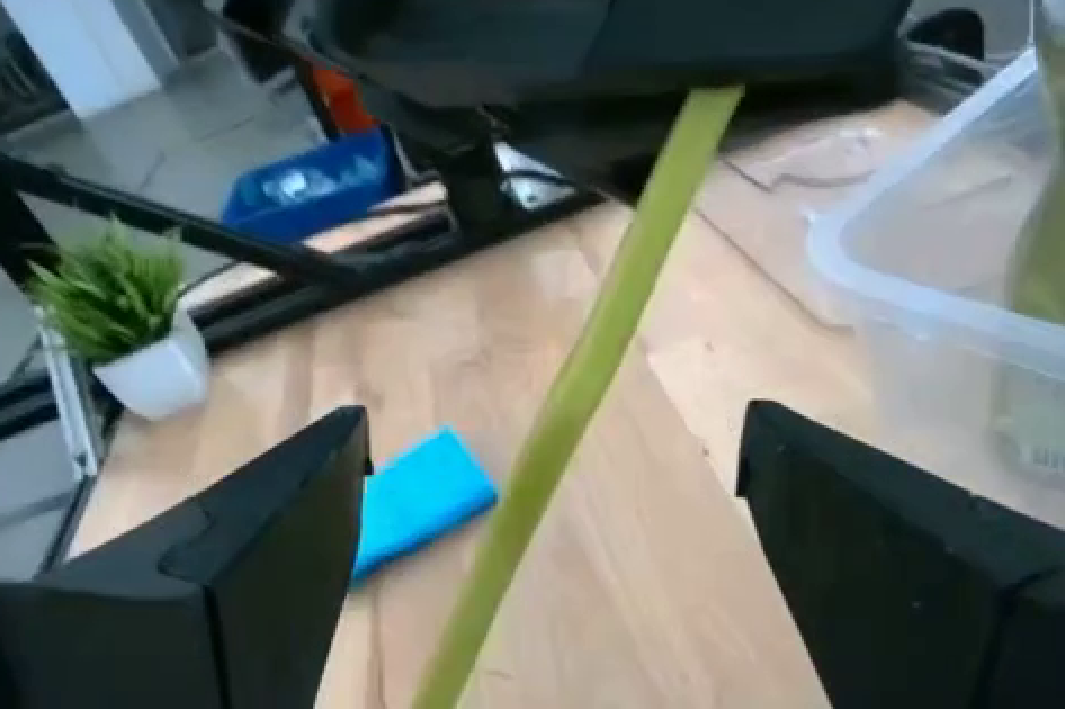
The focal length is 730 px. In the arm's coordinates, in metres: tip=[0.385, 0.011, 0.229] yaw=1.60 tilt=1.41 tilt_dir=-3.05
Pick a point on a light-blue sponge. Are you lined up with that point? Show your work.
Light-blue sponge: at (426, 491)
Where the gripper would land, going straight down: (555, 443)
Offset right in the image ~ -0.119 m
Offset up in the image ~ 0.217 m (measured parallel to the ground, though from here the point appears below the landing spot)
Image right, in the arm's axes = (cos(yaw), sin(yaw)) = (cos(1.60), sin(1.60)) = (-0.029, 1.000)
Image up, in the arm's axes = (-sin(yaw), cos(yaw)) = (-1.000, -0.029)
Move = offset right * image right + offset up * image up = -0.119 * (-0.029, 1.000) + 0.217 * (-1.000, -0.029) = (-0.214, -0.125) m
Goal = tip + move = (0.385, 0.011) + (-0.214, -0.125) = (0.171, -0.114) m
Distance to move = sqrt((-0.214)**2 + (-0.125)**2) = 0.248 m
Lined up (within 0.02 m)? 0.248 >= 0.02, so no
